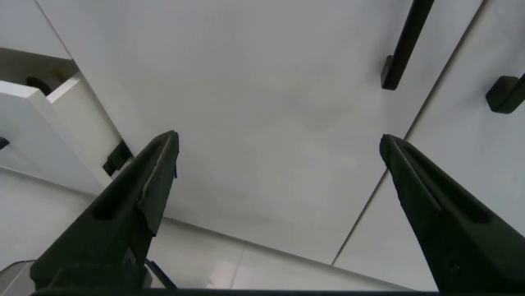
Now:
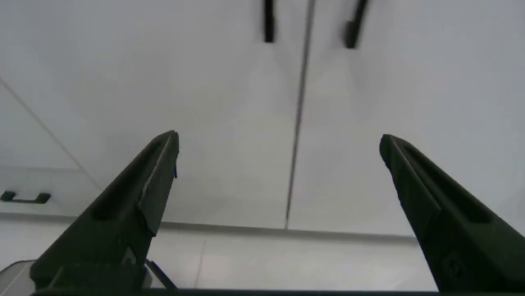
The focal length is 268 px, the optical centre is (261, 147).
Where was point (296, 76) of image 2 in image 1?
[402, 126]
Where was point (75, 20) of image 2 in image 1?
[180, 29]
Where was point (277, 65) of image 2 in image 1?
[384, 110]
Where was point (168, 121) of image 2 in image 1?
[242, 139]
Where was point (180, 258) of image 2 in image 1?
[215, 263]
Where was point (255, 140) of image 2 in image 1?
[329, 176]
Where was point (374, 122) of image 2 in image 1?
[480, 190]
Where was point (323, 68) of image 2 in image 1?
[440, 124]
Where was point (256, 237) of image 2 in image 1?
[296, 261]
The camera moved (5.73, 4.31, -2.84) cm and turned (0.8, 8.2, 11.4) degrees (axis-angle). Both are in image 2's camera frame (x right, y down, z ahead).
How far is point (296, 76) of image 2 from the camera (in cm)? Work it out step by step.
In image 1: (402, 126)
Lens distortion: small
Corrected for the turn = (402, 126) rotated by (-0.8, -8.2, -11.4) degrees = (350, 109)
Parallax in x = 350 - 296 = 54 px
Pixels from centre = 350 - 261 = 89 px
Depth = (focal length × move right - pixels from centre × move ahead) / parallax = (268 × 5.73 - 89 × (-2.84)) / 54 = (1535.64 - (-252.76)) / 54 = 1788.4 / 54 = 33.1 cm
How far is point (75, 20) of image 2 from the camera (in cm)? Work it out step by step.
In image 1: (180, 29)
Lens distortion: small
Corrected for the turn = (180, 29) rotated by (-0.8, -8.2, -11.4) degrees = (114, 49)
Parallax in x = 114 - 75 = 39 px
Pixels from centre = 114 - 261 = -147 px
Depth = (focal length × move right - pixels from centre × move ahead) / parallax = (268 × 5.73 - (-147) × (-2.84)) / 39 = (1535.64 - 417.48) / 39 = 1118.16 / 39 = 28.7 cm
